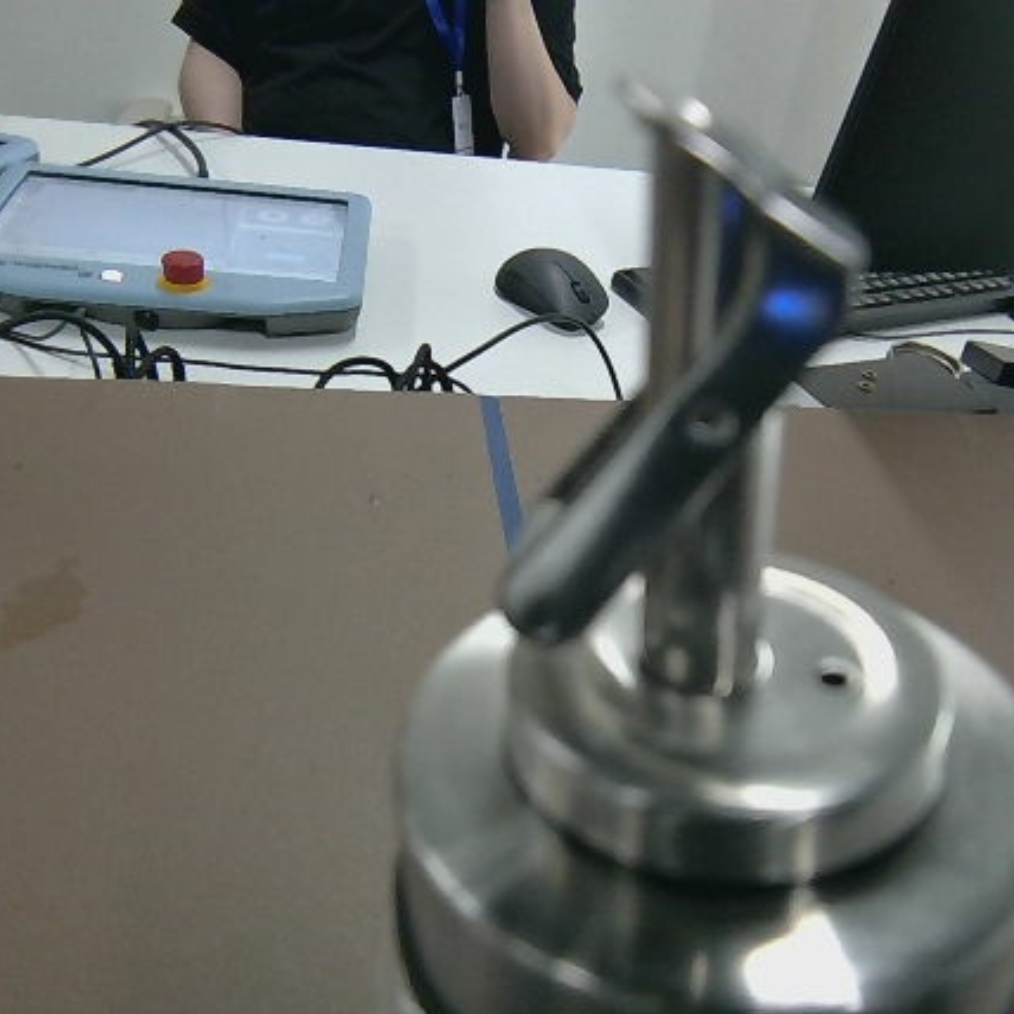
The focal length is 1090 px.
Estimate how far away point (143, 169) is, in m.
0.990
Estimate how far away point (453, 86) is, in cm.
151.2
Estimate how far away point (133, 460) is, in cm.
49.5
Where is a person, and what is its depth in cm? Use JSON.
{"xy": [377, 58], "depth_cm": 148.5}
